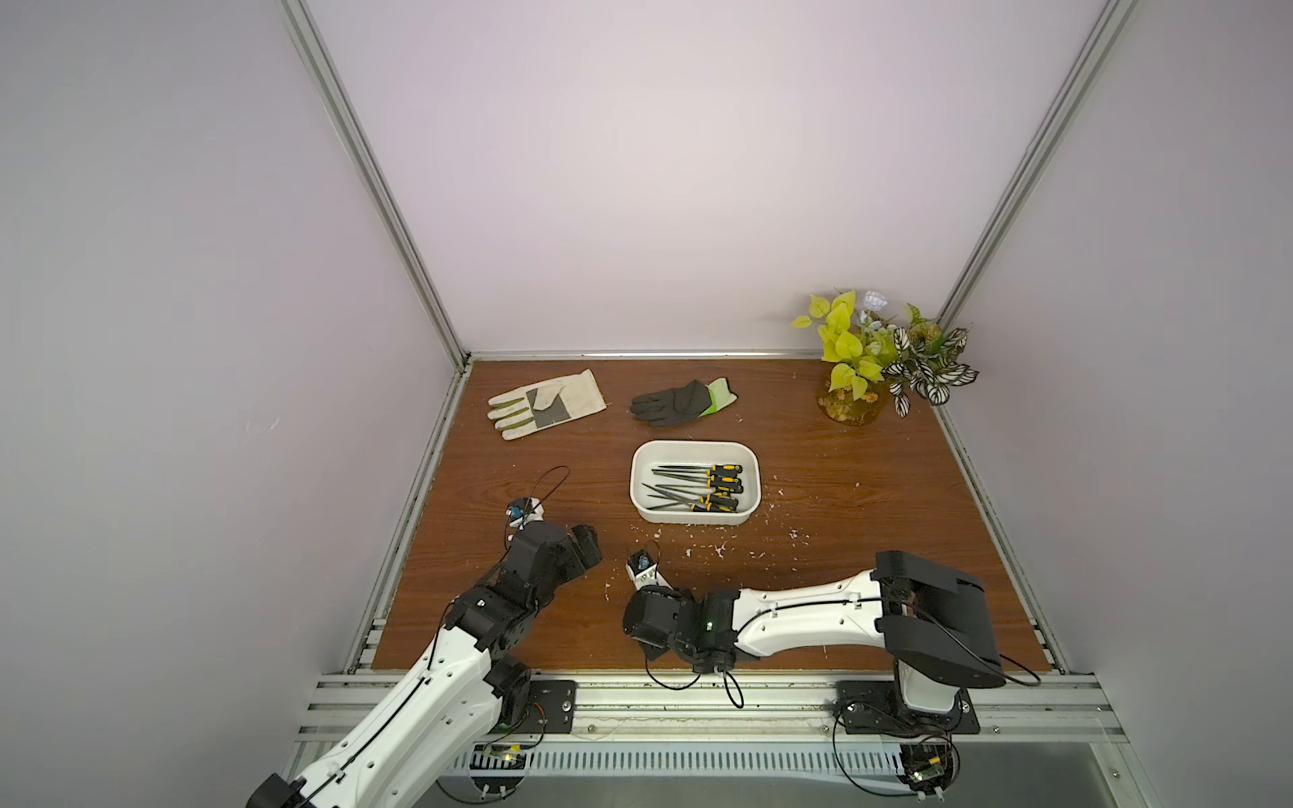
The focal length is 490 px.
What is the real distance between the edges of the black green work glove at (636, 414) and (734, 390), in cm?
24.2
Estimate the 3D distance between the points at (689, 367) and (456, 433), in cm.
57.3
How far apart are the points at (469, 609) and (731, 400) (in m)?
0.718
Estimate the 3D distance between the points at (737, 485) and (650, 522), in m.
0.189
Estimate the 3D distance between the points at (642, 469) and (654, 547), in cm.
29.6
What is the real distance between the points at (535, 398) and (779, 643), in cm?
79.7
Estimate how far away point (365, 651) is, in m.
0.836
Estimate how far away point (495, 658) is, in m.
0.573
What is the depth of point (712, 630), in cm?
58.3
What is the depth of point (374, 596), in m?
0.922
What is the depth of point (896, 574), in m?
0.465
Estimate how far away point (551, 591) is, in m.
0.684
